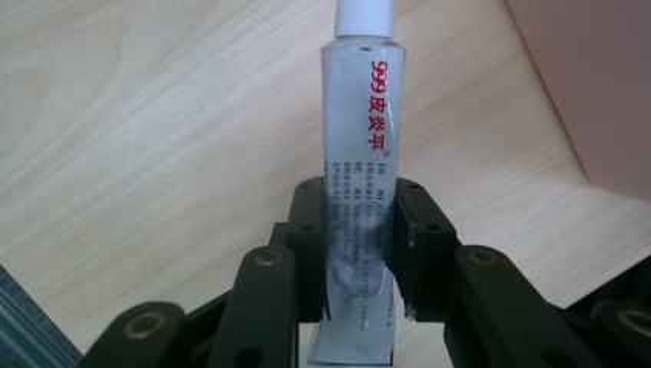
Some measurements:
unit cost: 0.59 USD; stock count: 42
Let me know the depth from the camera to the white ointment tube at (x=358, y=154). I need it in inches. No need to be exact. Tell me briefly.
About 4 inches from the camera.

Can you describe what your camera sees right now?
A white tube with red and dark printed lettering is between the two black fingers of my gripper. Behind it is a pale wood-grain surface, with a plain pinkish-brown area in the upper right corner. A dark grey strip shows in the lower left corner.

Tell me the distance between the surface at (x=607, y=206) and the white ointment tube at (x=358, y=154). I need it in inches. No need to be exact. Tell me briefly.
They're about 7 inches apart.

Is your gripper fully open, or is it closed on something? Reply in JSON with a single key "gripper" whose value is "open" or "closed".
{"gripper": "closed"}

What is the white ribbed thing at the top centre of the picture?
A screw cap

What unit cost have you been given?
0.59 USD

